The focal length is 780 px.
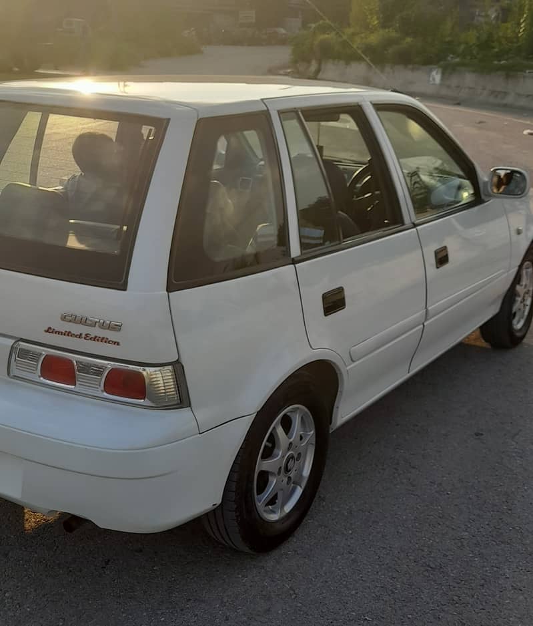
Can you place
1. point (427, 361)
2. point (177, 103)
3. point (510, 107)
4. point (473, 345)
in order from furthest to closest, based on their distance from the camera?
point (510, 107), point (473, 345), point (427, 361), point (177, 103)

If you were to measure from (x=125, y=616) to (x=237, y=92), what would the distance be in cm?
201

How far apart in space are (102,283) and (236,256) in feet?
1.67

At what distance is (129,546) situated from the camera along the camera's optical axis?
316 centimetres

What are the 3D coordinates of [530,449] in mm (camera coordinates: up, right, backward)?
(-716, 1383, -4059)

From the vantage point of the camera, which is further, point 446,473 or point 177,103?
point 446,473

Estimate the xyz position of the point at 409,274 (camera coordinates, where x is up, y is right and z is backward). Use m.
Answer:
(0.18, 0.67, -3.65)

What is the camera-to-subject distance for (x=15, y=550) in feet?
10.1

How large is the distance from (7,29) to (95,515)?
30.2 meters

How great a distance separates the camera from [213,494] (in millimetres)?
2721

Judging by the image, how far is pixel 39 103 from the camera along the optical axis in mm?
2836

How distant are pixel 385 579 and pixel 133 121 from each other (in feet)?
6.41

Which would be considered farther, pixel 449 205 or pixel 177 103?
pixel 449 205

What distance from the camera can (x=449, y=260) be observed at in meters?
4.03

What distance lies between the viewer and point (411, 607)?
9.39 ft

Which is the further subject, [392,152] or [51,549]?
[392,152]

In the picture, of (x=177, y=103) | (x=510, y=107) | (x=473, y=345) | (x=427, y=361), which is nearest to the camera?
(x=177, y=103)

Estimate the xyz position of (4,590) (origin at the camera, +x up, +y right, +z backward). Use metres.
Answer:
(-1.02, -0.96, -2.85)

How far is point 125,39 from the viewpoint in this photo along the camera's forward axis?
45500 millimetres

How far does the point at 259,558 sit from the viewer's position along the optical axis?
123 inches

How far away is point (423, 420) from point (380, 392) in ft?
2.38

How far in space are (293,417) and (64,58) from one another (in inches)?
1285

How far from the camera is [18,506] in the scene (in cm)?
335
